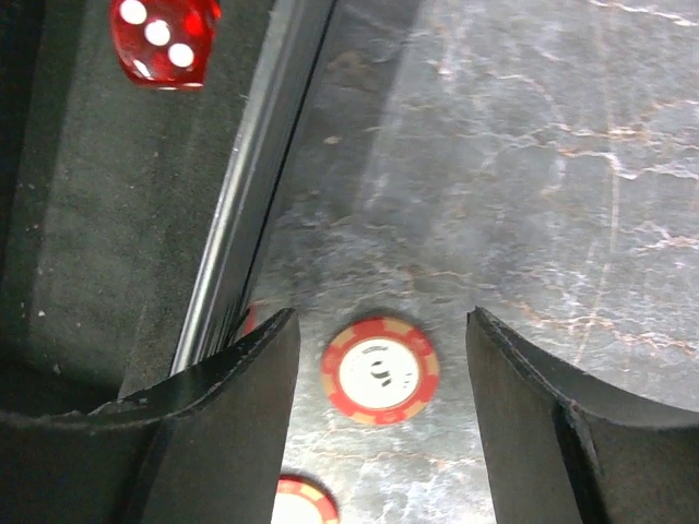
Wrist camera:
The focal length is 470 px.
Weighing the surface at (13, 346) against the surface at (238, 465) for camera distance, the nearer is the surface at (238, 465).
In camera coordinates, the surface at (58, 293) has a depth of 0.16 metres.
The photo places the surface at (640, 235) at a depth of 0.14 metres.
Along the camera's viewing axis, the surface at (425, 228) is 0.15 metres out.
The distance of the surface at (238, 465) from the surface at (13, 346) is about 0.12 metres.
